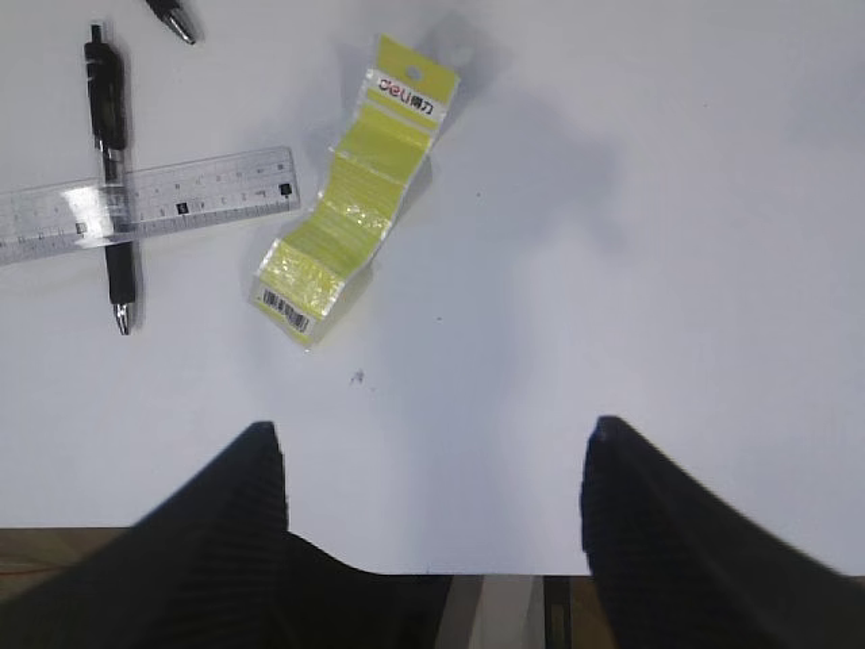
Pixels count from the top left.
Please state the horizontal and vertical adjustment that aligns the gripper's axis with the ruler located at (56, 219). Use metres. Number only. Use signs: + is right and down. -0.183, 0.029
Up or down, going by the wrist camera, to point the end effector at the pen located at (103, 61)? up
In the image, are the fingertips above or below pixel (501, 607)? above
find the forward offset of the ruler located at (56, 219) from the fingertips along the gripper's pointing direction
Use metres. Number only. 0.228
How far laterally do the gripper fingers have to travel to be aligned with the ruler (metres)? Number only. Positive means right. -0.183
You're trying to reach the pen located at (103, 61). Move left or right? left
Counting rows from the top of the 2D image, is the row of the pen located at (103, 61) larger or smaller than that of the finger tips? smaller
